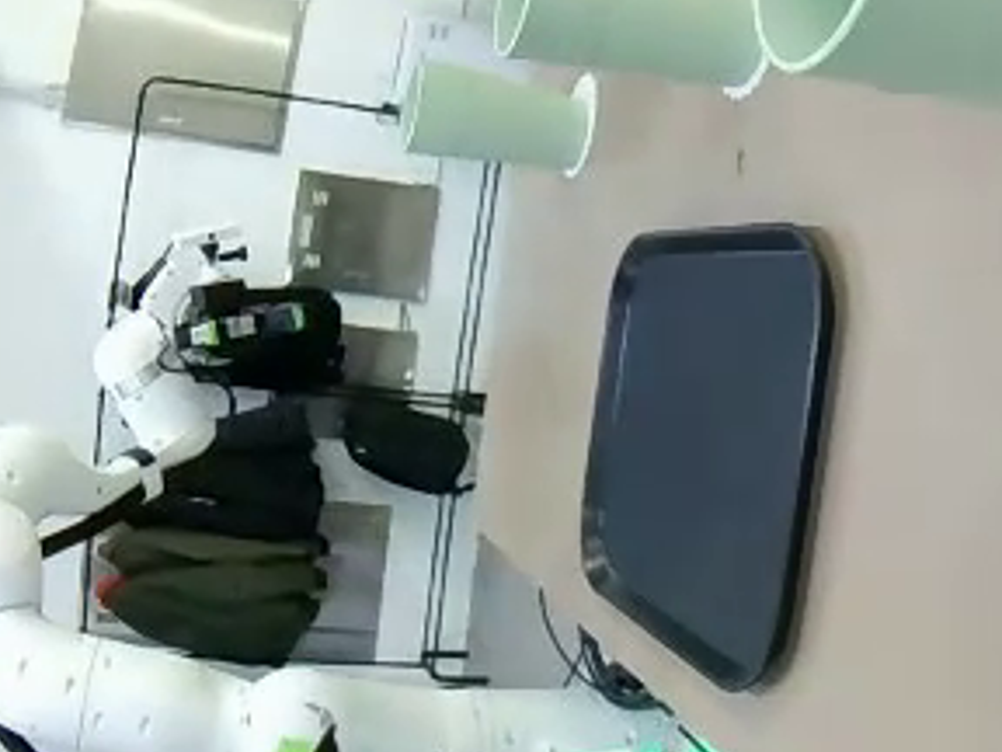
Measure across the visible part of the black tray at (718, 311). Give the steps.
Real size ≈ 26.5 cm
Opposite edges: (678, 657), (732, 228)
Apparent size = √((732 - 678)² + (657 - 228)²) = 432 px
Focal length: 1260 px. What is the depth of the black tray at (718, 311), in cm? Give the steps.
Depth = focal length · real size / apparent size = 1260 · 26.5 / 432 = 77.3 cm
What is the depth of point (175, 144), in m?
4.28
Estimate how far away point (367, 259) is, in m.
4.42
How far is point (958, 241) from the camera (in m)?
0.55
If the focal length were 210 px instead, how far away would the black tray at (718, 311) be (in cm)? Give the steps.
Depth = focal length · real size / apparent size = 210 · 26.5 / 432 = 12.9 cm
